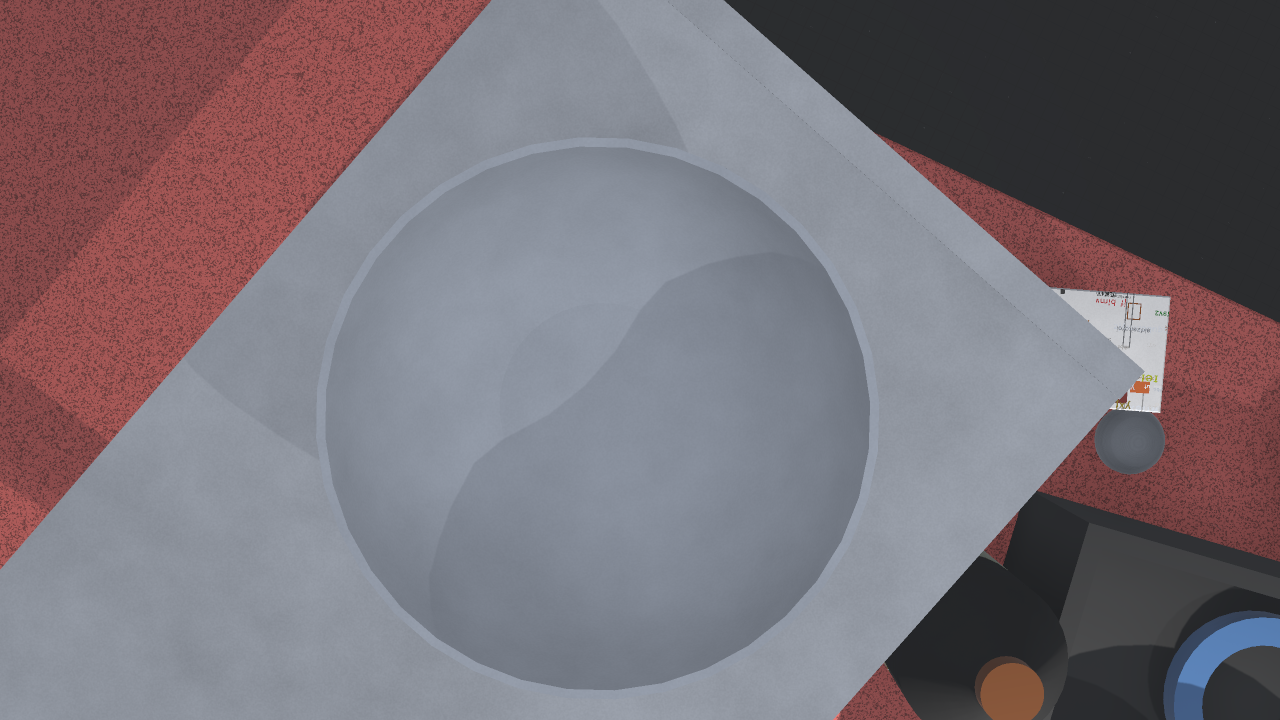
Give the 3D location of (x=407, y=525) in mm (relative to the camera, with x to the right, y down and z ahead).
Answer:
(-80, 57, 641)

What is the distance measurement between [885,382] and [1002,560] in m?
0.542

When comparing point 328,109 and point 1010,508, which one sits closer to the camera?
point 1010,508

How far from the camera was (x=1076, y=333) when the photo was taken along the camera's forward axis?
674 millimetres

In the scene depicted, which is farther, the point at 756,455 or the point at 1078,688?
the point at 1078,688

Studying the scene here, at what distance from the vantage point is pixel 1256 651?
3.881 ft

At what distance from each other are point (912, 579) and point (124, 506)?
290 mm

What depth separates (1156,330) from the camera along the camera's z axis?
0.997 m

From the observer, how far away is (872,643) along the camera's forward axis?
2.229 ft

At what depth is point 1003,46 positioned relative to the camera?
76.28 inches

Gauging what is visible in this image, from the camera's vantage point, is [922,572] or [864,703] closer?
[922,572]

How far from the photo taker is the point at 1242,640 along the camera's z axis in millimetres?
1158

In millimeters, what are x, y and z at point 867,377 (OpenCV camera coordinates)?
(74, 6, 604)

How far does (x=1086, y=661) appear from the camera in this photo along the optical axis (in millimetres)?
1184

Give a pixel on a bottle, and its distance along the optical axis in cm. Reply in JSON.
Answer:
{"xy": [983, 651], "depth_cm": 90.2}

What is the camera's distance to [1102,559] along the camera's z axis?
1.181 meters

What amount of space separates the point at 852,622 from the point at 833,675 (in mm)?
21

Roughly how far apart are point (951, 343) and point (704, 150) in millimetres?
114
